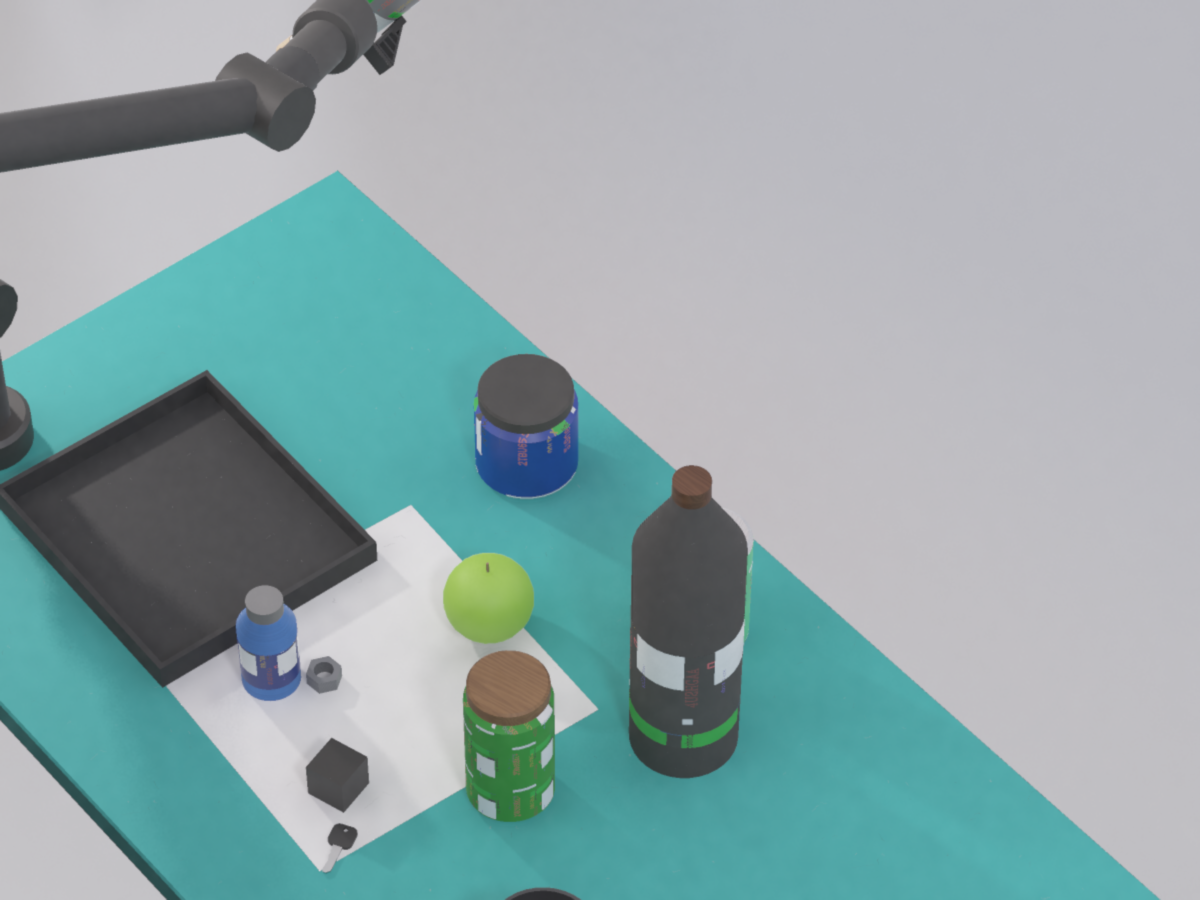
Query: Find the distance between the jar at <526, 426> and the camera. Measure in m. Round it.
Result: 3.2
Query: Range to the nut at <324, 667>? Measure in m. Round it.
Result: 3.2
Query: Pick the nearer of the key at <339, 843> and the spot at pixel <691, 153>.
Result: key at <339, 843>
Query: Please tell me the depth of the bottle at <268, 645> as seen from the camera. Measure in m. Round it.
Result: 3.1
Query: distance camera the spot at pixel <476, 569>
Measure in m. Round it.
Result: 3.2
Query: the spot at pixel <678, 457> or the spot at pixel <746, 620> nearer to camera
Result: spot at pixel <746, 620>
